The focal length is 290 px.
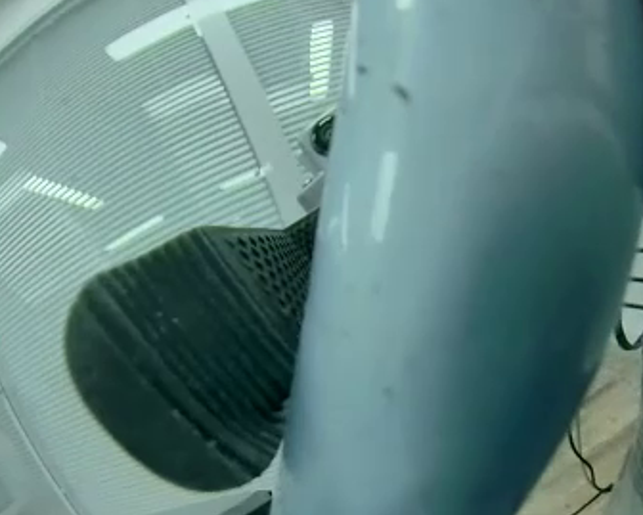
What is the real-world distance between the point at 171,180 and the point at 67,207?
14.39 inches

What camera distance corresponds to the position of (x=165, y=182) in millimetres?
776

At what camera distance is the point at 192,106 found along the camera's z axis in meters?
0.798

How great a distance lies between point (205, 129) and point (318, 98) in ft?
1.050

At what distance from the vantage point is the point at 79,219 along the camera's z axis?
0.747 m

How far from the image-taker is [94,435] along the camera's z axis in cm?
67.6

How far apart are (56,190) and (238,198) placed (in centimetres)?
61.7

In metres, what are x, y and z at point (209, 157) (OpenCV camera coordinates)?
(-0.299, -0.287, 0.790)

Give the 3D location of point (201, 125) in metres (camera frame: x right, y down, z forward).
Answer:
(-0.323, -0.389, 0.796)

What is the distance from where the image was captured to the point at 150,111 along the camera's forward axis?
789mm

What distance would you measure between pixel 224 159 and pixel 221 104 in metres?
0.173

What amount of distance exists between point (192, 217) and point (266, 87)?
0.423 meters

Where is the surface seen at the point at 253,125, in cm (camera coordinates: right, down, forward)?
(-17.6, -36.8, 79.6)

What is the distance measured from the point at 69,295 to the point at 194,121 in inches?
25.61

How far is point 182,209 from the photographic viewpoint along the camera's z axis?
77.5cm

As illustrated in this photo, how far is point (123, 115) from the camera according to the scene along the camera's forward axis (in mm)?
782

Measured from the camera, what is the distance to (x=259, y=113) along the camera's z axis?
2.626 ft

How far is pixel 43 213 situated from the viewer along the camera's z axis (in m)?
0.736
